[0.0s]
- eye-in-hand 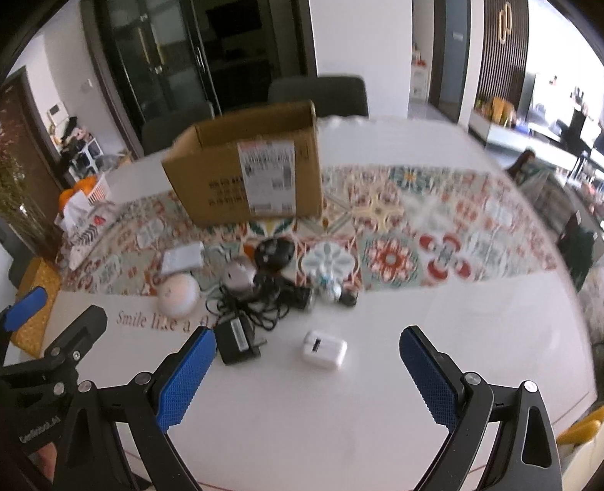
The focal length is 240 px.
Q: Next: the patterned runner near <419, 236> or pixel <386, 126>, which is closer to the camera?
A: Depth-wise, of the patterned runner near <419, 236> and pixel <386, 126>, the nearer is the patterned runner near <419, 236>.
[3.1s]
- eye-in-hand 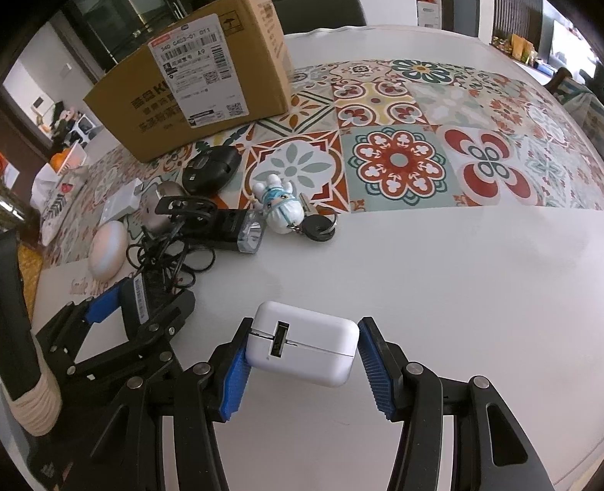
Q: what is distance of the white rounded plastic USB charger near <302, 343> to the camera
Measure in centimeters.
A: Seen from the camera, the white rounded plastic USB charger near <302, 343> lies at a depth of 8.4 cm.
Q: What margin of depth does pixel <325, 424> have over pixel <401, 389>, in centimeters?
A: The distance from the camera to pixel <325, 424> exceeds that to pixel <401, 389> by 4.7 cm.
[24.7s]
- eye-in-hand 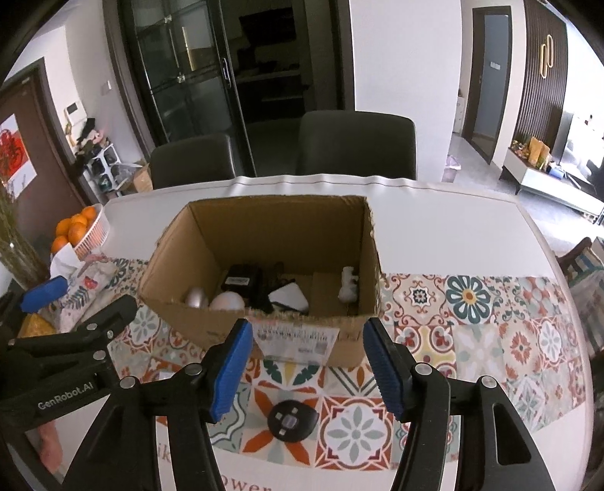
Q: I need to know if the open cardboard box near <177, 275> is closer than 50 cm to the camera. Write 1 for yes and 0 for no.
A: 1
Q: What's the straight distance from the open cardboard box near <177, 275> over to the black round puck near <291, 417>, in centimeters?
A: The Euclidean distance from the open cardboard box near <177, 275> to the black round puck near <291, 417> measures 21.8 cm.
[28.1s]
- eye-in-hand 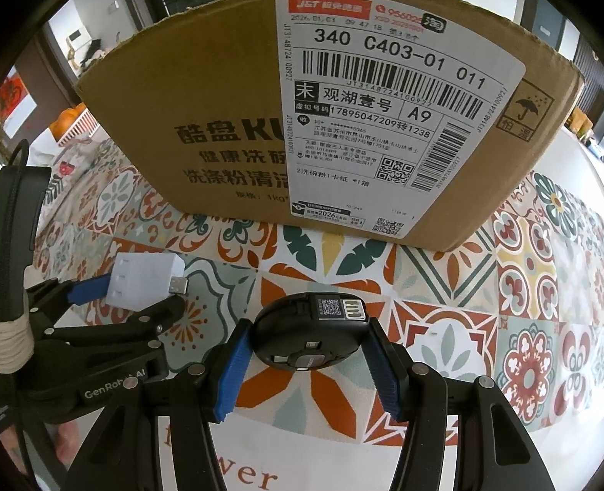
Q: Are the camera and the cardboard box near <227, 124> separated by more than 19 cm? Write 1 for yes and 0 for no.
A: 0
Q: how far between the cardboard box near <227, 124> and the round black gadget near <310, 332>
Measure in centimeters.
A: The actual distance between the cardboard box near <227, 124> and the round black gadget near <310, 332> is close to 9.8 cm.
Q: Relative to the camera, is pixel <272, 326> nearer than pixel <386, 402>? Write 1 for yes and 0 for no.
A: 0
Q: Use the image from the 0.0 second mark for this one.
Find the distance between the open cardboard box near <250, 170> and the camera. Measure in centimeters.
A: The camera sees the open cardboard box near <250, 170> at a depth of 31.4 cm.
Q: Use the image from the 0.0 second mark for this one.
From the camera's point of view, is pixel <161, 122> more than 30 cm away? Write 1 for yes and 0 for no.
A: 1
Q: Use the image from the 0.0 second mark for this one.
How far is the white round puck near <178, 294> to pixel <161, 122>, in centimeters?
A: In the real scene, the white round puck near <178, 294> and pixel <161, 122> are separated by 80.0 cm, point to point.
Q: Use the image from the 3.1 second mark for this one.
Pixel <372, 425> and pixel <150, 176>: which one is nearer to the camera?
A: Looking at pixel <372, 425> and pixel <150, 176>, the camera sits closer to pixel <372, 425>.
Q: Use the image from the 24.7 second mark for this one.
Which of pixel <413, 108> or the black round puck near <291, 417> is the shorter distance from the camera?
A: Between pixel <413, 108> and the black round puck near <291, 417>, the lens is nearest to the black round puck near <291, 417>.
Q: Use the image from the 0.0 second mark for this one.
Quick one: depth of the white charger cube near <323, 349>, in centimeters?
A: From the lens, the white charger cube near <323, 349> is about 21.7 cm away.
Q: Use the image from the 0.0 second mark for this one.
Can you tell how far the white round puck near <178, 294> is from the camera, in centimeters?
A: The white round puck near <178, 294> is at a depth of 29.3 cm.
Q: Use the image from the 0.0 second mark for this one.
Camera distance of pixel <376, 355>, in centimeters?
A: Pixel <376, 355> is at a depth of 24.5 cm.
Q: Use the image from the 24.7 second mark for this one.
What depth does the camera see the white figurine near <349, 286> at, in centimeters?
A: The distance between the lens and the white figurine near <349, 286> is 31.3 cm.
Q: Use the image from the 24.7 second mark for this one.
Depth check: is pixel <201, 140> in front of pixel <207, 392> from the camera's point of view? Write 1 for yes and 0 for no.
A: 0
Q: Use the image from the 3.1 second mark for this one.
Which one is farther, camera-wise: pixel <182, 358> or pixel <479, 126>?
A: From the camera's viewpoint, the farther of pixel <182, 358> and pixel <479, 126> is pixel <479, 126>.
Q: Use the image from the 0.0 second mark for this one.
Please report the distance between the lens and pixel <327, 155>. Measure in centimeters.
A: Judging by eye, pixel <327, 155> is 52.0 cm from the camera.
